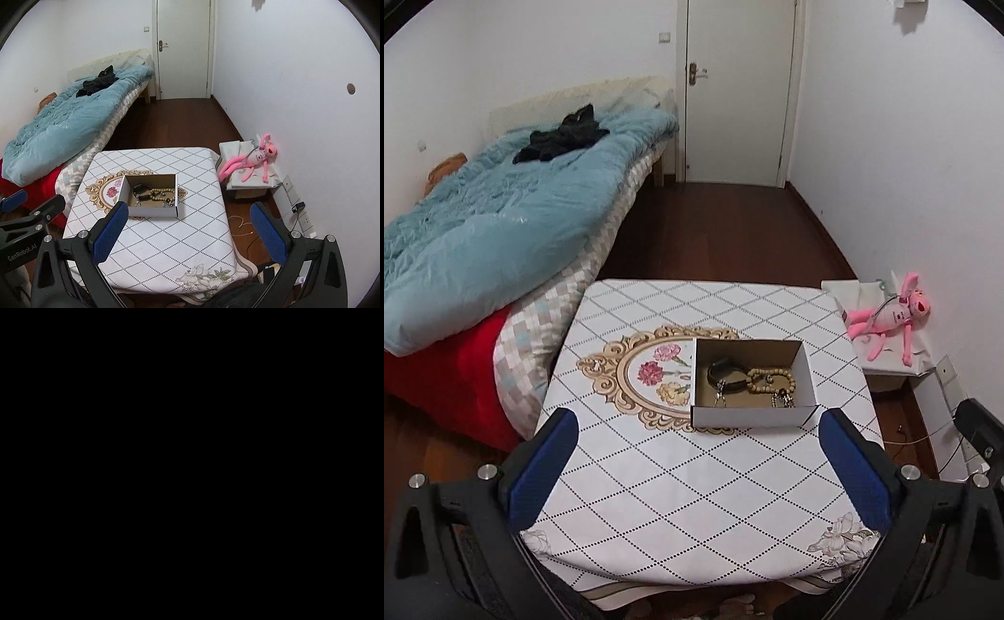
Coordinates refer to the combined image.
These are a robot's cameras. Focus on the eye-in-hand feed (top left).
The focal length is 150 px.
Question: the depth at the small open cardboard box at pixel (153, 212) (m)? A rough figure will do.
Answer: Roughly 0.40 m from the viewpoint.

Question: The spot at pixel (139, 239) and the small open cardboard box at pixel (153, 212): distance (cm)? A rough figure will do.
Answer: About 10 cm apart.

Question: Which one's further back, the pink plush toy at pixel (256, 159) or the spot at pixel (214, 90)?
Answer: I think the spot at pixel (214, 90).

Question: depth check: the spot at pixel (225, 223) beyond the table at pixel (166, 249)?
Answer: Yep.

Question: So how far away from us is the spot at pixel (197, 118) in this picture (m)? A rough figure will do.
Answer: It's roughly 1.82 m from the lens.

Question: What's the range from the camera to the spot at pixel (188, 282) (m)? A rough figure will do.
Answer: Around 0.28 m.

